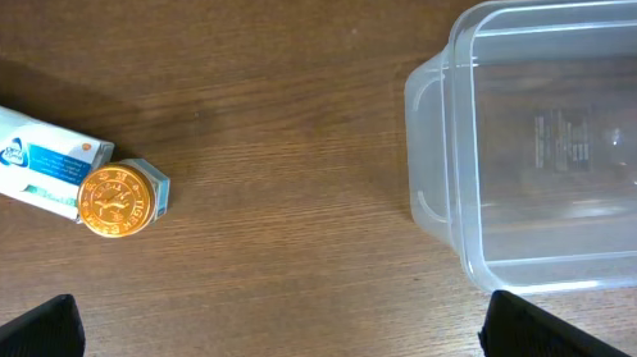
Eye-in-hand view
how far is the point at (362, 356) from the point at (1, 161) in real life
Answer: 10.1 inches.
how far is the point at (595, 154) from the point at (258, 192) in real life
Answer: 9.4 inches.
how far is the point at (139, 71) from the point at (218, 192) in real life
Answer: 3.7 inches.
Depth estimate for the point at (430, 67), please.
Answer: 11.1 inches.
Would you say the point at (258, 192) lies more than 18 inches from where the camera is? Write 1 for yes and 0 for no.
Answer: 0
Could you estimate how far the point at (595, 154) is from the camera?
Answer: 12.0 inches.
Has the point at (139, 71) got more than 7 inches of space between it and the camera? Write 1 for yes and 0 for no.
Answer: 1
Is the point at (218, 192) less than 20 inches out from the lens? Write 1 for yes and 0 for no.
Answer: 1
